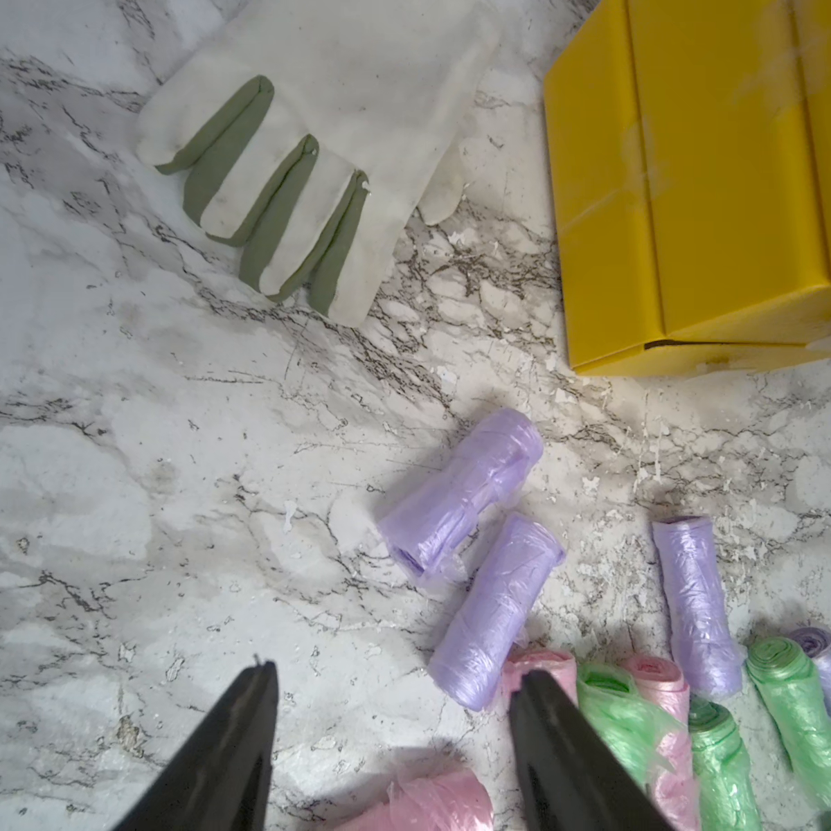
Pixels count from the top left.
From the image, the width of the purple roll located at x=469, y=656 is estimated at 32 mm.
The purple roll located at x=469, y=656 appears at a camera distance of 242 mm.
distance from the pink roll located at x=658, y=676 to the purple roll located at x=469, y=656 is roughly 134 mm
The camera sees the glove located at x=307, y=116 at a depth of 265 mm.
